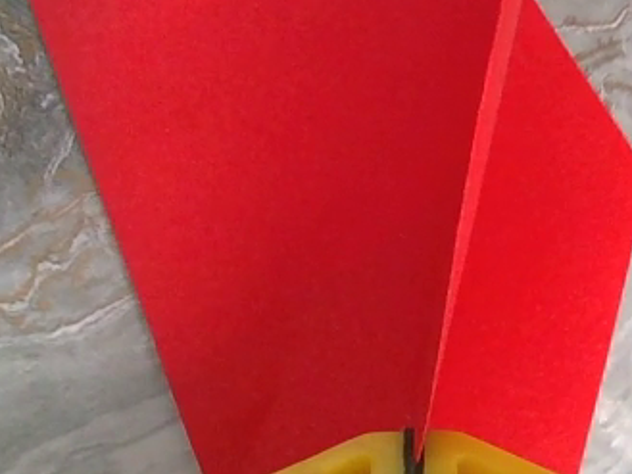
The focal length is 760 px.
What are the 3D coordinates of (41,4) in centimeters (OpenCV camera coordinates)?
(-4.7, -4.1, 13.4)

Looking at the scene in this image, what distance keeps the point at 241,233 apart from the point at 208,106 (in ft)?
0.08

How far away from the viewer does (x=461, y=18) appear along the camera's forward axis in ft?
0.48

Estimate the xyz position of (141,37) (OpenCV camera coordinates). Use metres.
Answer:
(-0.030, -0.035, 0.135)

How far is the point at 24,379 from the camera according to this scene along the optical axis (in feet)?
0.39

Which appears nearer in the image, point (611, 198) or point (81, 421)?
point (81, 421)

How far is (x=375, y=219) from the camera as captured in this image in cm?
13.3

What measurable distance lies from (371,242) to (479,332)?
2.5cm

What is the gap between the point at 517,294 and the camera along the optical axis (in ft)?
0.44

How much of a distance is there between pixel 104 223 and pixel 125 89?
0.078 feet

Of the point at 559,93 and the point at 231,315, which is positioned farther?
the point at 559,93

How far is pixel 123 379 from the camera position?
0.12 m

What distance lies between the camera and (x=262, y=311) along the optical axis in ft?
0.42

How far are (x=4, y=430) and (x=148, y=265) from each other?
0.103ft

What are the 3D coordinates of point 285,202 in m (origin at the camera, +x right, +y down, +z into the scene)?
(-0.005, -0.006, 0.131)

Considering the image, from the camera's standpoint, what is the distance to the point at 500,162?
14.1cm

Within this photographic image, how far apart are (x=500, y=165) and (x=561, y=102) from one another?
0.071 feet

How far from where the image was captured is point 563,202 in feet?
0.47

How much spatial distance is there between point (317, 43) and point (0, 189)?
0.06 meters

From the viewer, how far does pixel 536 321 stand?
135 mm

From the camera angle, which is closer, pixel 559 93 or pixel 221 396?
pixel 221 396
